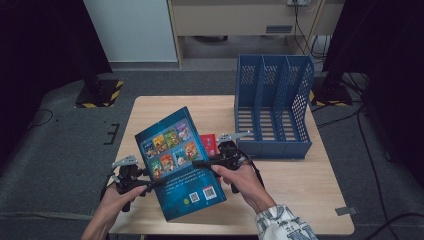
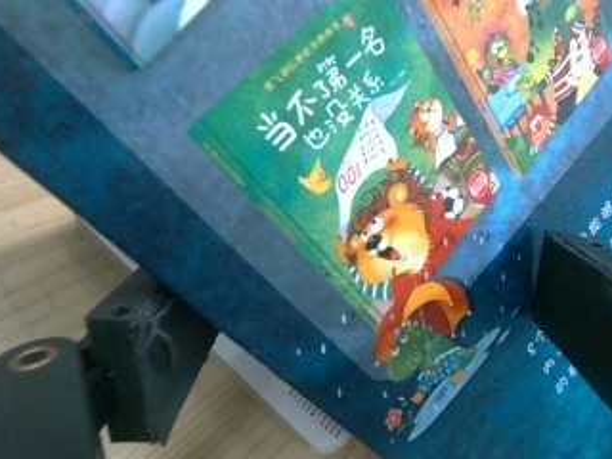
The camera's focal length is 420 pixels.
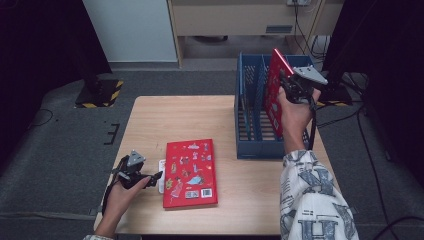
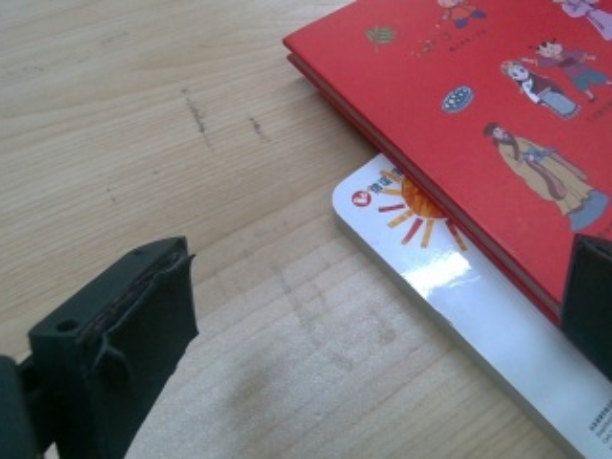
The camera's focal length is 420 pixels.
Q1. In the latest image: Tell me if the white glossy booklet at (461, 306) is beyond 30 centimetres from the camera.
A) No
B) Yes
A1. A

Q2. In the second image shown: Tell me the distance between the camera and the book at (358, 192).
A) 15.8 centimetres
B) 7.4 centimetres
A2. B

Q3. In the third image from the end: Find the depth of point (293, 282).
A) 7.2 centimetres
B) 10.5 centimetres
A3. A

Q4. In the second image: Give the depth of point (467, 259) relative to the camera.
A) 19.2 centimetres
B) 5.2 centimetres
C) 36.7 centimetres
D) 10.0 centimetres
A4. D

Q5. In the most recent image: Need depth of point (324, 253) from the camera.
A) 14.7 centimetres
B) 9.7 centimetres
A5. A

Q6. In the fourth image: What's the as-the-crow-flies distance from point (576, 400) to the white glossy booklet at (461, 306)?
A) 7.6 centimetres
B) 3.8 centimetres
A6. B

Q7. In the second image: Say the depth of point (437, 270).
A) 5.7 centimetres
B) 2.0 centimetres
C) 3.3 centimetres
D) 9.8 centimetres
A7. D

